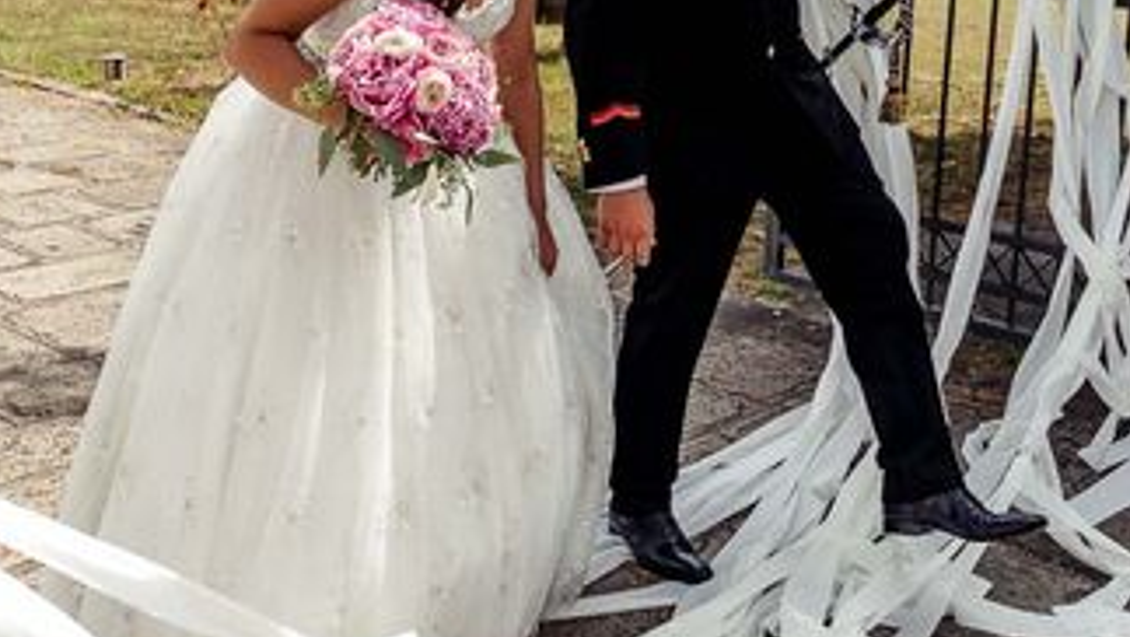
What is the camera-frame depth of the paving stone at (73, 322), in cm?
506.8
